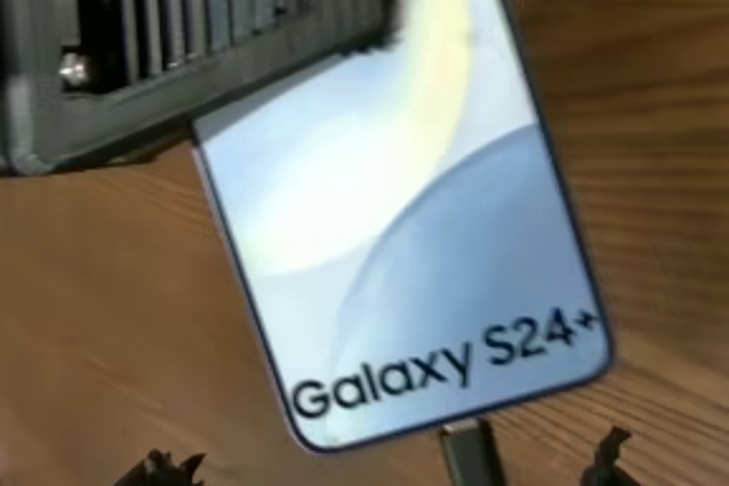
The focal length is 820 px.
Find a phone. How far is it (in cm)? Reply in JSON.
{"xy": [380, 168], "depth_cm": 17.4}
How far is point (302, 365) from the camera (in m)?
0.179
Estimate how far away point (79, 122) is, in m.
0.159
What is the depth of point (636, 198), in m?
0.310
